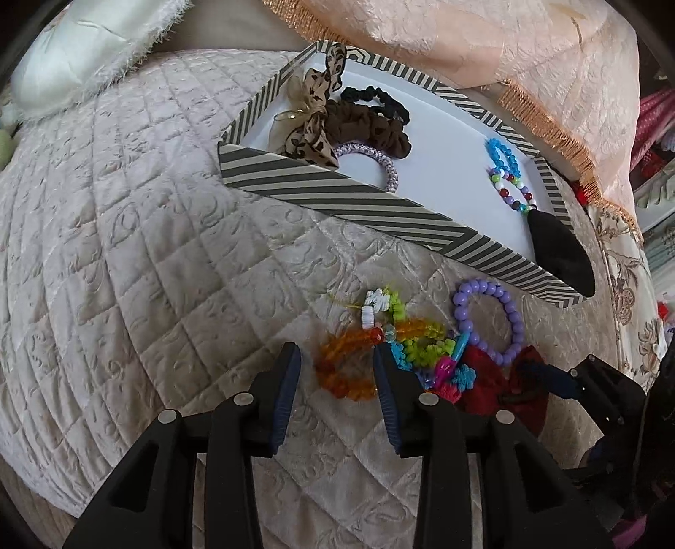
Operator: Tell me how far into the scene the spot at pixel [482, 154] sits, measured from the camera. Measure in cm.
Robot: Around 24.1 centimetres
Operator: The spot at pixel [437, 78] is how far from the camera? Measure in cm.
Robot: Around 26.4 centimetres
Operator: Depth of the spot at pixel [397, 298] from the viewer? Measure in cm.
Robot: Around 13.8 centimetres
